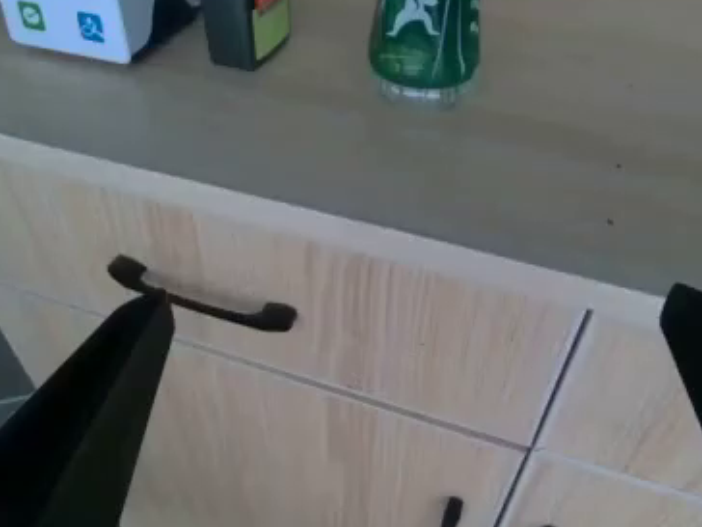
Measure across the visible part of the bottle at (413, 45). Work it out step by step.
True size ~ 6.7 cm
Edges: (369, 45), (479, 45)
Apparent size = 479 - 369 = 110 px
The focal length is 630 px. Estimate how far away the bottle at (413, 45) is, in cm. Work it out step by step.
Depth = focal length * true size / apparent size = 630 * 6.7 / 110 = 38.4 cm
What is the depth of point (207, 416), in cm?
52.6
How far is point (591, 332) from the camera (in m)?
0.33
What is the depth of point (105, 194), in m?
0.35
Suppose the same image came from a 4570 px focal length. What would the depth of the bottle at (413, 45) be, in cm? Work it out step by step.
Depth = focal length * true size / apparent size = 4570 * 6.7 / 110 = 278.4 cm
